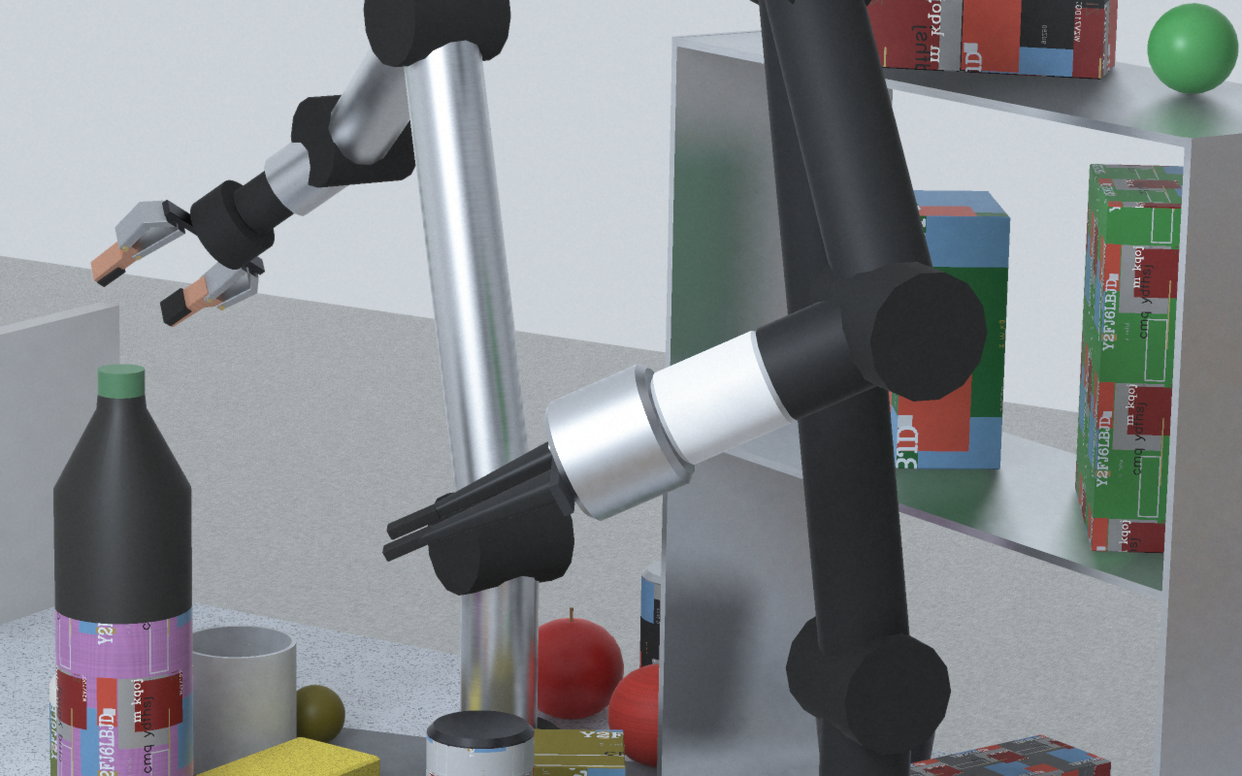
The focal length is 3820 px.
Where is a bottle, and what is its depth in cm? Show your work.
Position in the image: (123, 594)
Edges: (55, 570), (191, 569)
Span in the image = sqrt((191 - 55)^2 + (570 - 569)^2) = 136 px
Physical span: about 8.7 cm
Depth = focal length * physical span / span in the image = 3820 * 8.7 / 136 = 244.4 cm
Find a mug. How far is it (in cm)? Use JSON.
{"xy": [242, 693], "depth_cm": 259.4}
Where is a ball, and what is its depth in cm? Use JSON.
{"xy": [1192, 48], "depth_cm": 221.7}
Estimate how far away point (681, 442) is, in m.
2.052
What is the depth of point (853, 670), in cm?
221.1
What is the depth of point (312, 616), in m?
5.816
